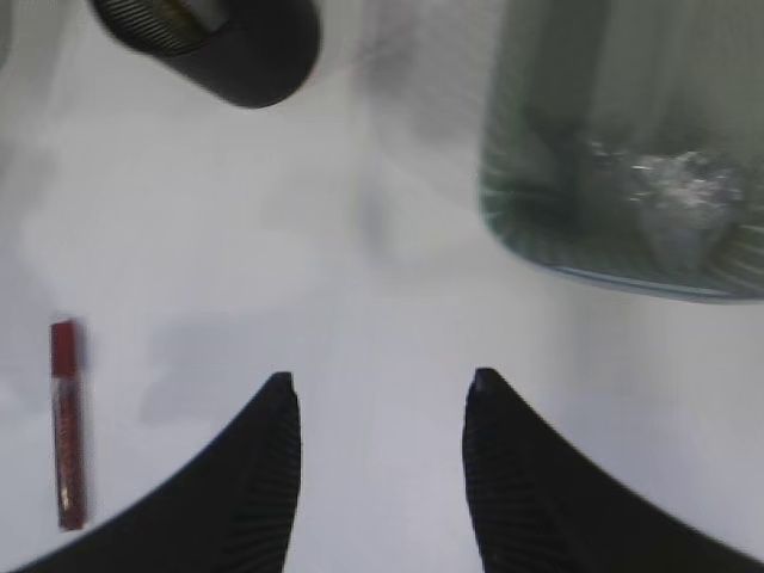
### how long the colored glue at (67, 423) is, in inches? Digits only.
5.2

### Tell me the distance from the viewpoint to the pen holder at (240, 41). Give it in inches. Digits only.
10.6

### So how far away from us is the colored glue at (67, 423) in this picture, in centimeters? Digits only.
37.0

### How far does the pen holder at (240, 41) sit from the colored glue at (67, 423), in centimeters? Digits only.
26.1

